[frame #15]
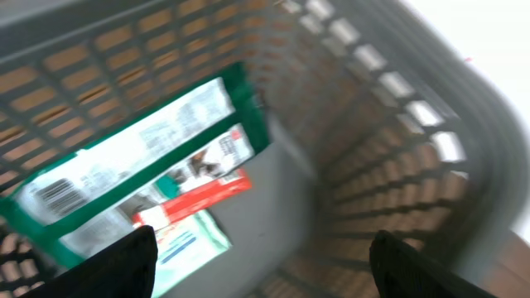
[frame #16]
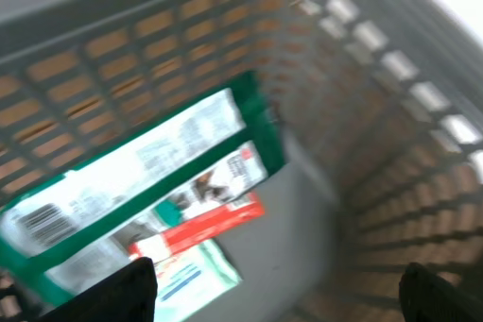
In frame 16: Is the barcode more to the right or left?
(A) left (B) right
(A)

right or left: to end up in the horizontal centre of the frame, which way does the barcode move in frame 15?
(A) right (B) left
(A)

